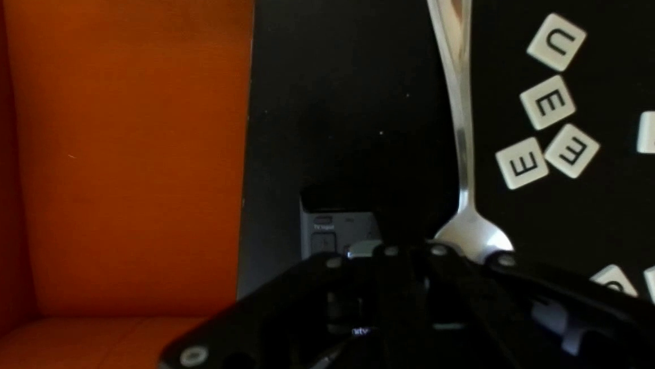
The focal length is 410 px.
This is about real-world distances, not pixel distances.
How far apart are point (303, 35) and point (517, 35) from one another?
0.095 meters

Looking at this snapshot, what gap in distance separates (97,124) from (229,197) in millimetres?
226

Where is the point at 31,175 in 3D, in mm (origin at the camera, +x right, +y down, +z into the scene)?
(-455, -14, 628)

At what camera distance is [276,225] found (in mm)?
200

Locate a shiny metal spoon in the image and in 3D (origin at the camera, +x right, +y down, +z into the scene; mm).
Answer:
[464, 134], at (62, -23, 189)

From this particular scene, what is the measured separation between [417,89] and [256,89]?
74 millimetres

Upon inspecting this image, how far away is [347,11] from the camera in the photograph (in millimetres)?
187

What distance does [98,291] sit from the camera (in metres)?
0.657

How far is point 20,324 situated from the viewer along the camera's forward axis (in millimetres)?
647

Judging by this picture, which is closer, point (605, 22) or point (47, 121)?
point (605, 22)

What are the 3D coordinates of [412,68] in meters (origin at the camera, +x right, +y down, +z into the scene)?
(0.039, -0.053, 0.190)

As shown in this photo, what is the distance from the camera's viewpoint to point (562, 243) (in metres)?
0.199

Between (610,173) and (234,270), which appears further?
(234,270)

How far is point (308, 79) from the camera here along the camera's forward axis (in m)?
0.191

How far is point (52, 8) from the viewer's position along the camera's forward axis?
23.25 inches

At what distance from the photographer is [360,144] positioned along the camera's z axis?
194mm

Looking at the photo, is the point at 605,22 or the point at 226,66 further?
the point at 226,66

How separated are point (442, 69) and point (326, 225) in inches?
3.48
